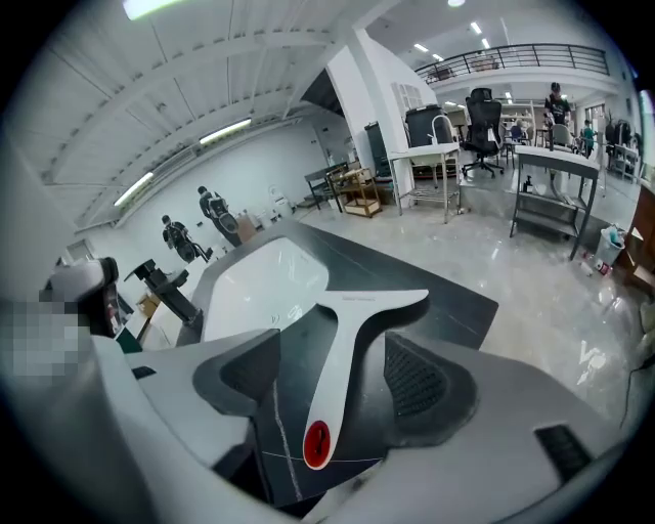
depth at the point at x=445, y=190: 4 ft
the point at x=266, y=168 depth value: 13 ft
the point at x=454, y=222-the point at x=416, y=308 closer to camera: the point at x=416, y=308
depth at the point at x=348, y=250: 1 ft
camera-nearest of the point at x=347, y=279 and the point at x=222, y=251: the point at x=347, y=279
